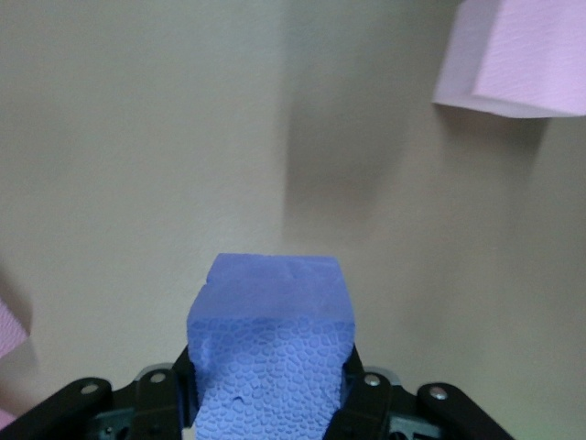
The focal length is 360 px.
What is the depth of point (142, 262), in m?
0.282
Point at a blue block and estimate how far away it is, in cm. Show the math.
Pixel: (271, 318)
Endpoints: (189, 346), (352, 346)
Apparent size = 352 - 189 = 163 px
Physical size ≈ 5.7 cm
Distance from the camera = focal length · physical size / apparent size = 360 · 5.7 / 163 = 12.6 cm
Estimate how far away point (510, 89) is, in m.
0.177
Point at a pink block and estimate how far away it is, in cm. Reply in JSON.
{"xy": [515, 60], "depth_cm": 17.3}
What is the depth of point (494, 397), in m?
0.303
